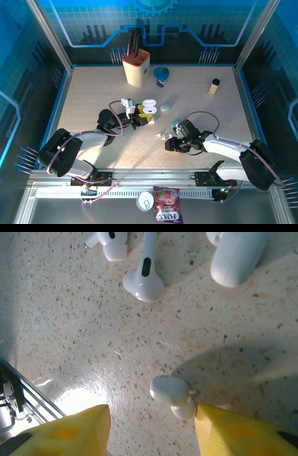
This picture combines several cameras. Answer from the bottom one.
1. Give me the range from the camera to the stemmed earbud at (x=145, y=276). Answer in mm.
78 millimeters.
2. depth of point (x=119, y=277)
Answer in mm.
That's 108 millimeters.
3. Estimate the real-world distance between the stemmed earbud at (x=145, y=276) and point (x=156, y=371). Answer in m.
Estimated: 0.055 meters.
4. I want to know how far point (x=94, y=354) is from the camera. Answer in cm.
Roughly 14.4 centimeters from the viewpoint.
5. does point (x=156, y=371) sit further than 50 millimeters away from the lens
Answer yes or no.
Yes.
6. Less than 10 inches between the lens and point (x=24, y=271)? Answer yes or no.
Yes.
